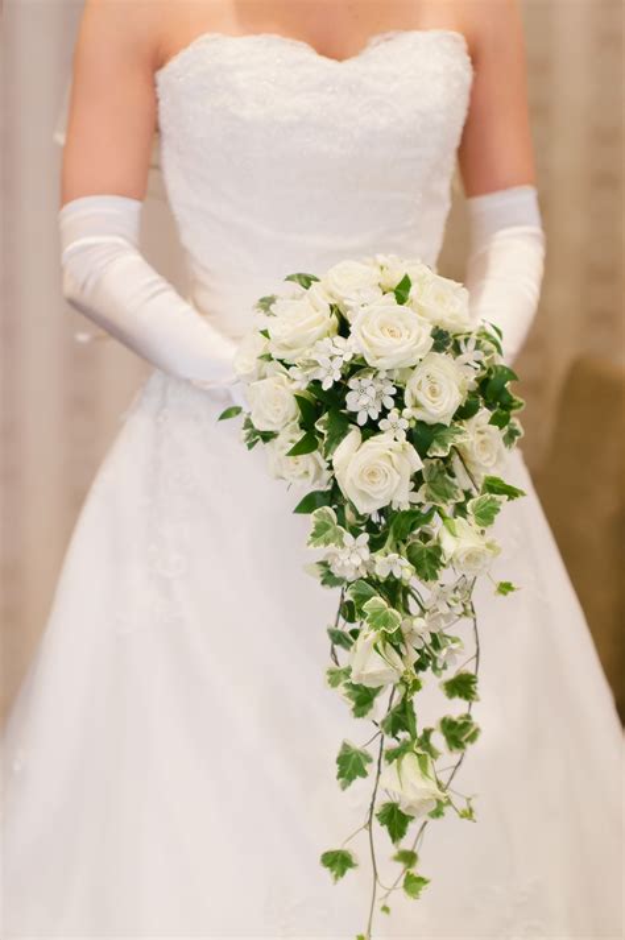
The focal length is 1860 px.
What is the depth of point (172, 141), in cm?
188.3
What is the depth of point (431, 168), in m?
1.89
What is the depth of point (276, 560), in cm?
179.5
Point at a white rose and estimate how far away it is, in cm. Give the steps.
Pixel: (375, 470)
Edge pixels: (334, 456), (410, 481)
Size in pixels = sqrt((410 - 334)**2 + (481 - 456)**2) = 80 px
Physical size ~ 6.6 cm
Distance from the camera = focal length * physical size / size in pixels = 1860 * 6.6 / 80 = 153.4 cm
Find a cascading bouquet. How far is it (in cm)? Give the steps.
Pixel: (389, 513)
Edge pixels: (368, 260), (416, 893)
Size in pixels = sqrt((416 - 368)**2 + (893 - 260)**2) = 635 px
Physical size ~ 53.4 cm
Distance from the camera = focal length * physical size / size in pixels = 1860 * 53.4 / 635 = 156.4 cm
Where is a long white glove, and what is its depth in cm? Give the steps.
Pixel: (137, 293)
Edge pixels: (63, 206), (235, 396)
Size in pixels = sqrt((235 - 63)**2 + (396 - 206)**2) = 256 px
Physical size ~ 25.2 cm
Distance from the camera = focal length * physical size / size in pixels = 1860 * 25.2 / 256 = 183.1 cm
